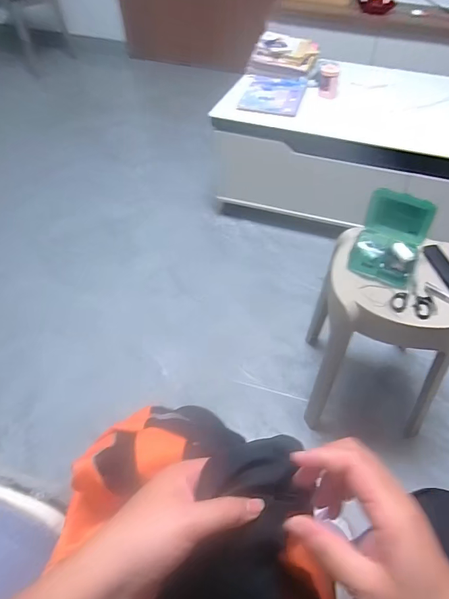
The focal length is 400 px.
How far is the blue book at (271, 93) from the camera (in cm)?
147.1
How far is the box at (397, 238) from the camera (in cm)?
80.1
